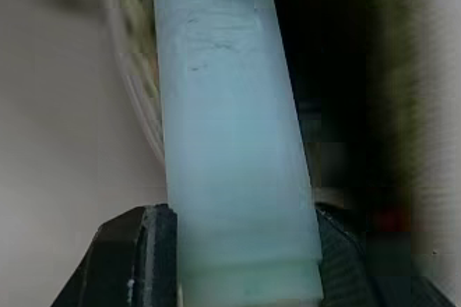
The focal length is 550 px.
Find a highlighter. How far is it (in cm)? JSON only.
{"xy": [238, 108], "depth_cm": 9.6}
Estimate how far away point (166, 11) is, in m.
0.107
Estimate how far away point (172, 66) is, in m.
0.102
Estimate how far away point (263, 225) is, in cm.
8.6
